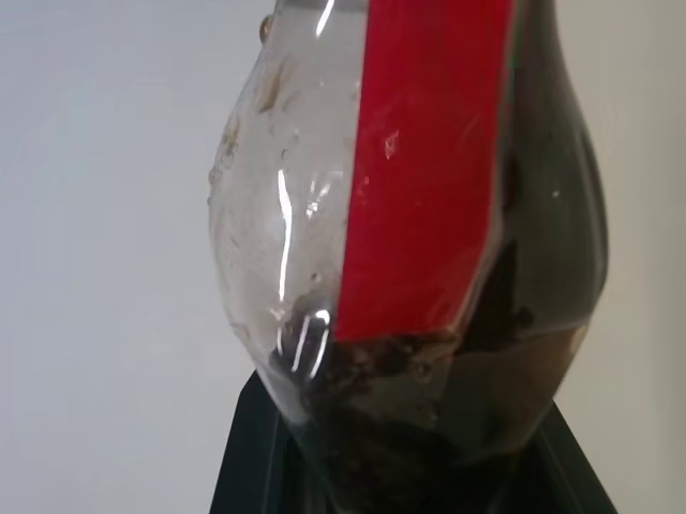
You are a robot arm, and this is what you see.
(1) How far off is the spot at [560, 496] from whoever took this picture?
Solution: approximately 61 mm
(2) From where this photo was taken, how far away is the spot at [251, 398]?
Solution: approximately 66 mm
(3) How far off is the spot at [253, 446] from whoever took this picture?
Solution: approximately 61 mm
